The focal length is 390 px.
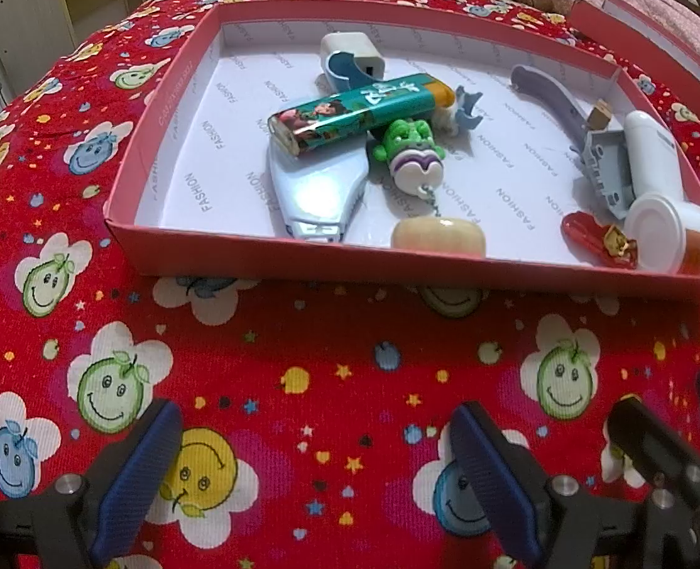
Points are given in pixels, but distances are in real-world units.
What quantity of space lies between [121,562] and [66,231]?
13.5 cm

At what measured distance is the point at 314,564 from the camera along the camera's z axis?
92mm

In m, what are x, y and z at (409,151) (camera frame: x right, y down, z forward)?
(0.023, -0.050, 0.138)

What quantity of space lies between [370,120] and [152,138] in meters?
0.09

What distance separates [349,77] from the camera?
0.16m

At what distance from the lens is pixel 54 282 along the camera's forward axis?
123 millimetres

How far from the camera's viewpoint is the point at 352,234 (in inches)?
5.52

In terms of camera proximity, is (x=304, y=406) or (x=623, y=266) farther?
(x=623, y=266)

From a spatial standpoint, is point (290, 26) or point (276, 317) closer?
point (276, 317)

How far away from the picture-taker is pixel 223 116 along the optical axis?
167 mm

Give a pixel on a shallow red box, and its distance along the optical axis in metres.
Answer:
(431, 264), 0.109 metres

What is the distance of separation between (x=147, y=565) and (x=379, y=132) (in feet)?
0.59

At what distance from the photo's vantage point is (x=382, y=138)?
0.15 metres

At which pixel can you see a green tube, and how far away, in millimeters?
(362,116), 137 millimeters

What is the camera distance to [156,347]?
11.8 cm

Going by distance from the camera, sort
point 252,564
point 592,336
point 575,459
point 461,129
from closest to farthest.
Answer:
point 252,564 < point 575,459 < point 592,336 < point 461,129

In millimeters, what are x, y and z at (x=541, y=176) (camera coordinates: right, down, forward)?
(94, -53, 167)

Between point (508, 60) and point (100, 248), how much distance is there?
258mm

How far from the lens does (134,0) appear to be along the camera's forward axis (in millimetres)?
1423
